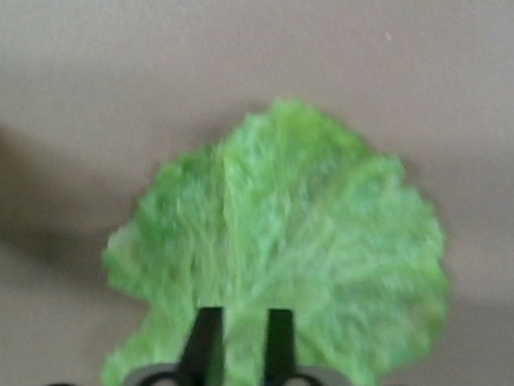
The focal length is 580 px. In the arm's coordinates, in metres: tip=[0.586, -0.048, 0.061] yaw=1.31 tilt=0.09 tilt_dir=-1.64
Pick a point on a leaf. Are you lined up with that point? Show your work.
Leaf: at (286, 215)
Where the gripper would land: (259, 304)
Gap right in the image: about 0.008 m
Gap up in the image: about 0.027 m
Image right, in the arm's axes = (cos(yaw), sin(yaw)) = (cos(1.31), sin(1.31)) = (0.258, 0.966)
Image up, in the arm's axes = (-sin(yaw), cos(yaw)) = (-0.966, 0.258)
Move = gap right * image right + gap up * image up = 0.008 * (0.258, 0.966) + 0.027 * (-0.966, 0.258) = (-0.024, 0.015) m
Goal = tip + move = (0.586, -0.048) + (-0.024, 0.015) = (0.562, -0.033) m
Length of the move = sqrt((-0.024)^2 + 0.015^2) = 0.028 m
Lined up (within 0.02 m)? 0.028 >= 0.02, so no
